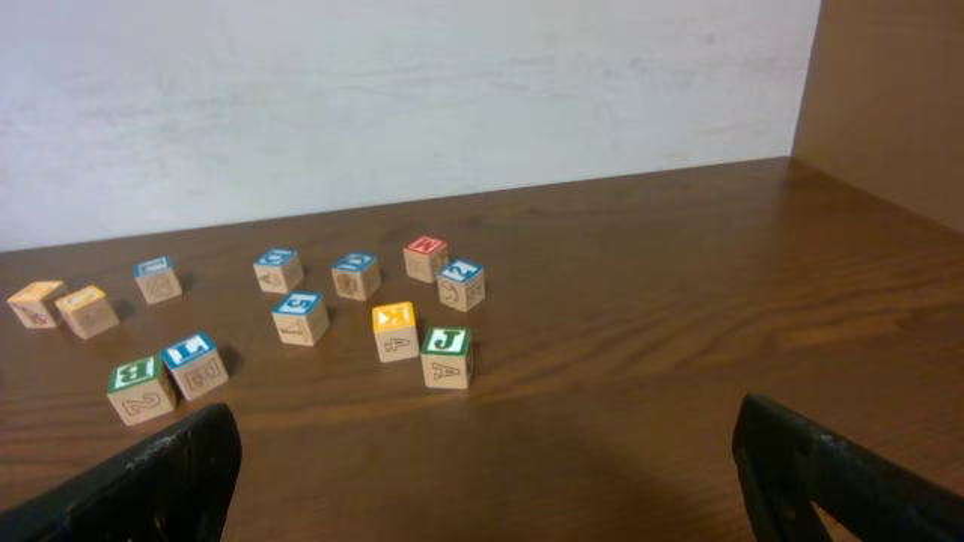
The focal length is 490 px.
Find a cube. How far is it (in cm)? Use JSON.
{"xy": [142, 396], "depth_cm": 31.9}
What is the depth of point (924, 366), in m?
0.319
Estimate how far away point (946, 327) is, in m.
0.348
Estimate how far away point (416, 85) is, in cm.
55.1
